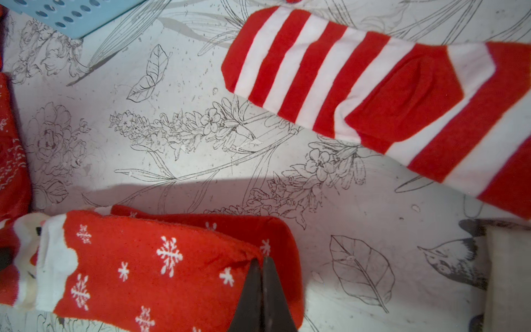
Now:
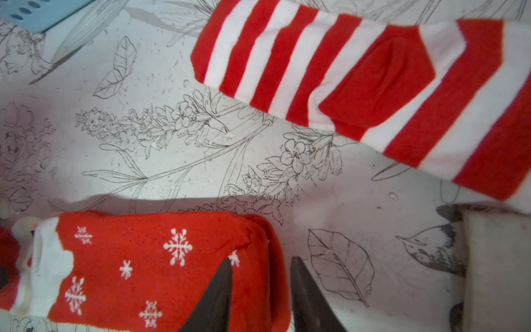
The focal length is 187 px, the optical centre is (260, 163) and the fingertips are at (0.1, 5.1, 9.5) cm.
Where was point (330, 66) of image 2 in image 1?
[357, 81]
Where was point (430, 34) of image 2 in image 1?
[458, 55]
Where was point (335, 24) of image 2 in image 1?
[363, 41]
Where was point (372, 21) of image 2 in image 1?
[400, 39]
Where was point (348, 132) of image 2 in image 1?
[372, 145]
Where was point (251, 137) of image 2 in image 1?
[277, 145]
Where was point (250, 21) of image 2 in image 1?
[280, 36]
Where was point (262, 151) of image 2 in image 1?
[287, 159]
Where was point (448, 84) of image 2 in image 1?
[475, 104]
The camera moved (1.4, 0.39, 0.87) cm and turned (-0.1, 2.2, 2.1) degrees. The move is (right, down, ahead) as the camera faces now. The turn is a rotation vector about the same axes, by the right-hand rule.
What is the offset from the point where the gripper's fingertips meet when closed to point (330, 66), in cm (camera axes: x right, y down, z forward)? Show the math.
Match in image 1: (357, 81)
Lens distortion: small
With the camera's turn undone = (357, 81) rotated by (0.1, -2.2, -2.1) degrees = (345, 79)
Disparity in x = 345 - 330 = 15 px
Pixels from centre = 345 - 260 = 85 px
Depth = (focal length * move right - pixels from centre * move ahead) / disparity = (187 * 1.4 - 85 * 0.87) / 15 = (261.8 - 73.95) / 15 = 187.85 / 15 = 12.5 cm
Right of the camera ~ 4.7 cm
Down from the camera ~ -6.0 cm
Offset = (right, down, depth) - fingertips = (4.7, -6.0, 12.5) - (0.1, 5.1, 9.5) = (4.6, -11.1, 3.0) cm
Between the fingers? no
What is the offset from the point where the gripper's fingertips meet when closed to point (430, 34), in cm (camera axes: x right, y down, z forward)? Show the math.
Match in image 1: (458, 55)
Lens distortion: small
With the camera's turn undone = (458, 55) rotated by (0.1, -2.2, -2.1) degrees = (440, 52)
Disparity in y = 52 - 34 = 18 px
Pixels from centre = 52 - 163 = -111 px
Depth = (focal length * move down - pixels from centre * move ahead) / disparity = (187 * 0.39 - (-111) * 0.87) / 18 = (72.93 - (-96.57)) / 18 = 169.5 / 18 = 9.4 cm
Right of the camera ~ 8.6 cm
Down from the camera ~ -6.1 cm
Offset = (right, down, depth) - fingertips = (8.6, -6.1, 9.4) - (0.1, 5.1, 9.5) = (8.5, -11.2, -0.1) cm
Between the fingers? no
